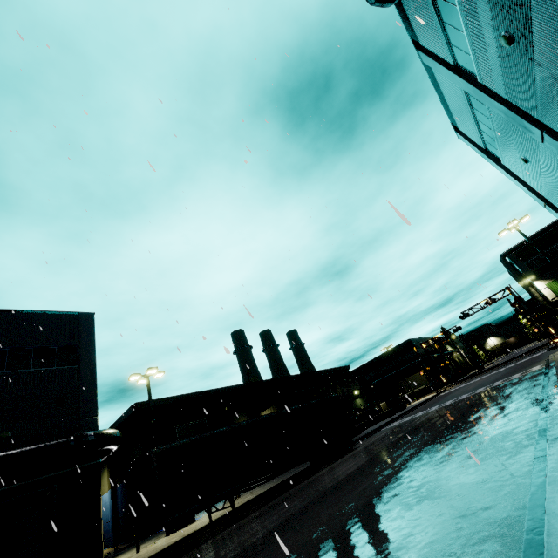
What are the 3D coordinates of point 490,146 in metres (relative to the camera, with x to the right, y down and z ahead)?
(13.01, -8.13, 17.17)

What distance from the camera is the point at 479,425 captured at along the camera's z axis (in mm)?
10586

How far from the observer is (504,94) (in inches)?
420

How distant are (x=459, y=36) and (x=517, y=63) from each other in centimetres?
305

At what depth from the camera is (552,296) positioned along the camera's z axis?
45.7 meters

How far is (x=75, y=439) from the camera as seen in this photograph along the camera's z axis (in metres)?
15.0

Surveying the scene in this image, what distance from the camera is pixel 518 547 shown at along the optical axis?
3.36m

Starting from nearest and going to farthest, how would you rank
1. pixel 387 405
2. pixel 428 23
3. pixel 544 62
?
pixel 544 62, pixel 428 23, pixel 387 405

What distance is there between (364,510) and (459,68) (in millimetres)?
16817

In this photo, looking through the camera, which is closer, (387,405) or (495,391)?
(495,391)

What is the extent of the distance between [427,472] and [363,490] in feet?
7.38

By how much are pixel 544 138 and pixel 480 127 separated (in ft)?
23.1

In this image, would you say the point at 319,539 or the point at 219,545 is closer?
the point at 319,539

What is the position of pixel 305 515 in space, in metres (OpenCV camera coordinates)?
(0.85, 7.56, 8.91)

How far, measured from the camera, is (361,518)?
6559 millimetres

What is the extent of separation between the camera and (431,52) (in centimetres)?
1308

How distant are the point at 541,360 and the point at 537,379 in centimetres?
1349

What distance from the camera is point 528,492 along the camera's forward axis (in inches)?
176

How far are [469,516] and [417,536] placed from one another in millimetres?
910

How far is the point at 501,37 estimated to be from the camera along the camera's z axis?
798 cm

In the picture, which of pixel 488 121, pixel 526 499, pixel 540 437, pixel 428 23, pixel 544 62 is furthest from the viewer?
pixel 488 121

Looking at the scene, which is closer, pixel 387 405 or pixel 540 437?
pixel 540 437

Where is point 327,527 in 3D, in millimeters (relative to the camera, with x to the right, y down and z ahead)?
(1203, 6186, 6934)
